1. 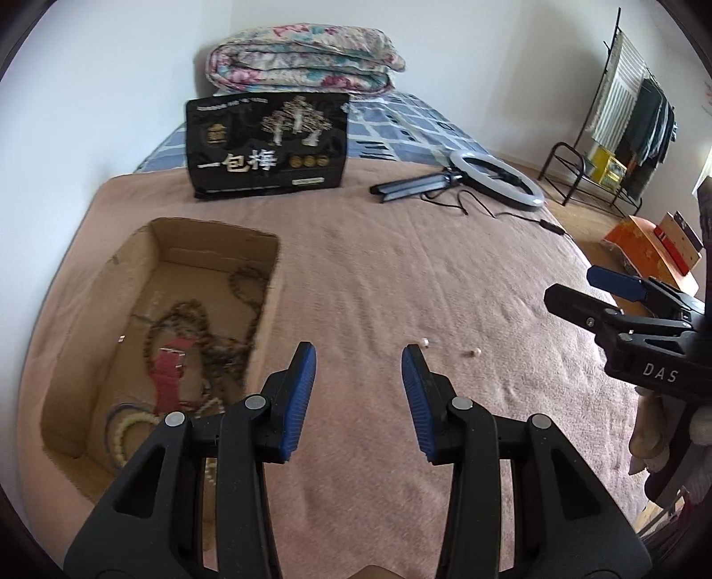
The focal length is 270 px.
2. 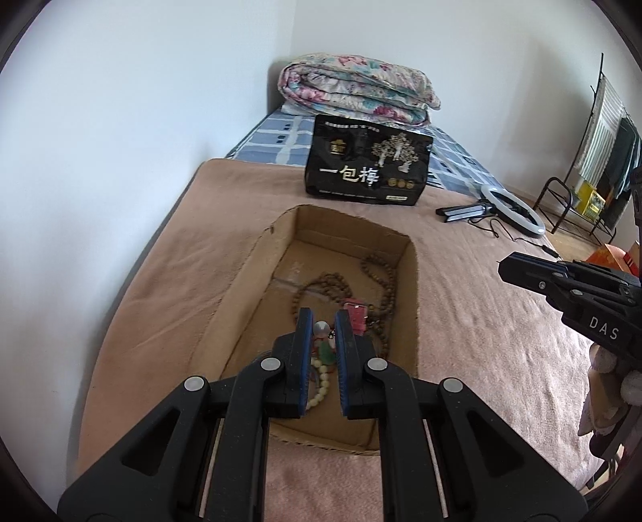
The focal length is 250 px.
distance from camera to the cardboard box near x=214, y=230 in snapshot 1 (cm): 24
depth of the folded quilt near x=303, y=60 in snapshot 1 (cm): 73
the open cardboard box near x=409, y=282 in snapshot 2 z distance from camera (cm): 27
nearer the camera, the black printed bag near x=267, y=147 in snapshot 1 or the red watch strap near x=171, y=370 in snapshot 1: red watch strap
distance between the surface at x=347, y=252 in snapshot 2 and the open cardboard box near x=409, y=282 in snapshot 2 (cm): 10
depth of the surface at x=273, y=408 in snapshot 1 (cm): 7
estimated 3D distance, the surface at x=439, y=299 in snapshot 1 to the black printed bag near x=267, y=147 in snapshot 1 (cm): 30
